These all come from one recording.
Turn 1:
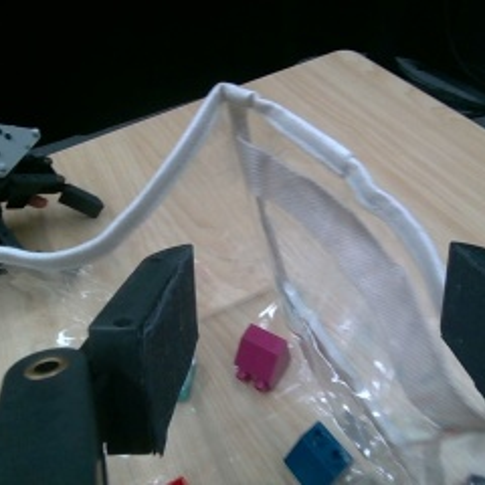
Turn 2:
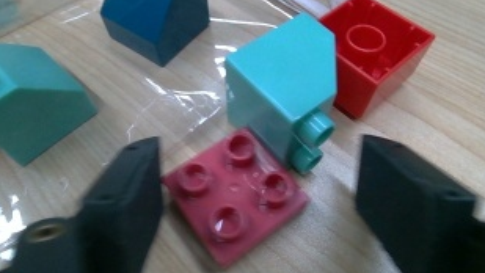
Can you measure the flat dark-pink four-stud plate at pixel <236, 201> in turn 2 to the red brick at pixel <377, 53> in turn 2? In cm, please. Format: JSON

{"estimate_cm": 6.5}

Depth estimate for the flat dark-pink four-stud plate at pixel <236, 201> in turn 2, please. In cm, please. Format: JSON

{"estimate_cm": 9.6}

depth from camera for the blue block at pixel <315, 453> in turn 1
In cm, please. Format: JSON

{"estimate_cm": 26.5}

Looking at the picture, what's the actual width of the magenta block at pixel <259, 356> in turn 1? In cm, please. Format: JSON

{"estimate_cm": 3.7}

